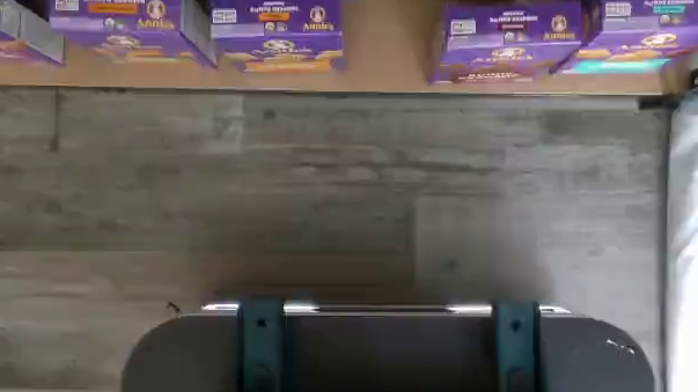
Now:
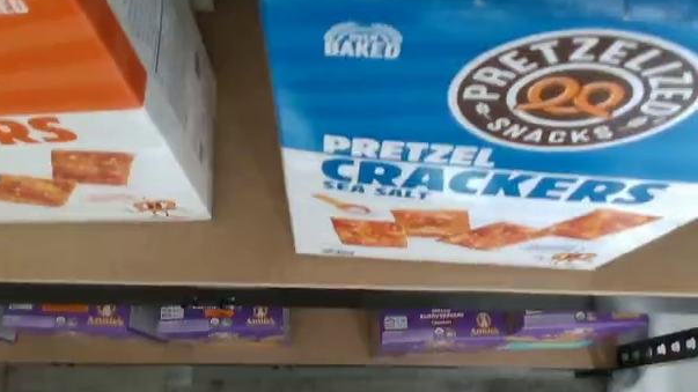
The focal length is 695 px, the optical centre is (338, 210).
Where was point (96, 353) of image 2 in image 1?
[146, 77]
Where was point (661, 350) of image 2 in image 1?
out of view
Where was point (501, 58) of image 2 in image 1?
out of view
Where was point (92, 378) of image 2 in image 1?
[143, 106]
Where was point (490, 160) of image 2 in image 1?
out of view
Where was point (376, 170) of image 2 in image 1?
out of view
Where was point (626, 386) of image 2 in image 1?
[694, 114]
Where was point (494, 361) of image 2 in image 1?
[558, 87]
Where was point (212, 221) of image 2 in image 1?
out of view
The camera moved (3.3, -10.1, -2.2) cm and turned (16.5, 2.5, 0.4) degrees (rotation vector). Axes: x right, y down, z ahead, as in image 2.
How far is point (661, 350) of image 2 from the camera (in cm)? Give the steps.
Same point in image 1: out of view, so can't triangulate
Depth by eye ~ 83.8 cm
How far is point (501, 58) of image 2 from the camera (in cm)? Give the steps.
Same point in image 1: out of view, so can't triangulate
Depth by eye ~ 15.0 cm
